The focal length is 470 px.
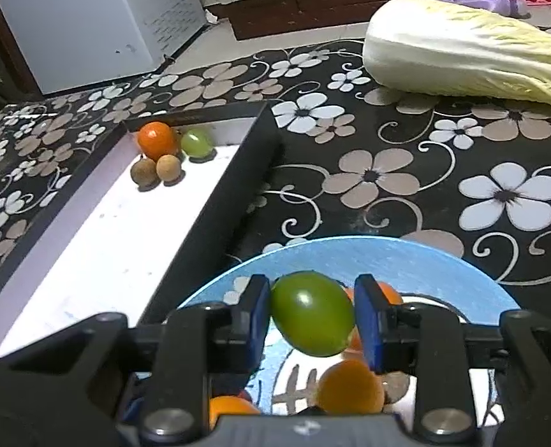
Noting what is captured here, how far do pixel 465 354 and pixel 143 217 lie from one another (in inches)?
13.99

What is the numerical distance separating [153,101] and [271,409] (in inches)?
18.36

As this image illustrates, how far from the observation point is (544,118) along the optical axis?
0.331 meters

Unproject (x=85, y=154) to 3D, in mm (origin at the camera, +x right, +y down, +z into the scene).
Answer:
(-231, -79, 539)

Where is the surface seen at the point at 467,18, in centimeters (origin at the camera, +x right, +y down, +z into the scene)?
(15.7, -16.6, 33.9)

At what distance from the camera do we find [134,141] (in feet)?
1.570

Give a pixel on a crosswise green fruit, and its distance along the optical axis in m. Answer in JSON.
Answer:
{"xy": [312, 314], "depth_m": 0.134}

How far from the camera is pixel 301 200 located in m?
0.355

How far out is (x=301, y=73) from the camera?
0.515 metres

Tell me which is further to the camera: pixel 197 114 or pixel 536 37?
pixel 197 114

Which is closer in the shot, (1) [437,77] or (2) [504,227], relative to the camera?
(2) [504,227]

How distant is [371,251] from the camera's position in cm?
25.5

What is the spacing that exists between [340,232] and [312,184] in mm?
61

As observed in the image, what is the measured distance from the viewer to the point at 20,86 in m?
2.190

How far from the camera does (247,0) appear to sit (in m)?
1.825

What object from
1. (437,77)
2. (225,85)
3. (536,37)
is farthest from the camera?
(225,85)

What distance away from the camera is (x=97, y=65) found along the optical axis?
202.2cm

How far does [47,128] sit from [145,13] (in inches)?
56.55
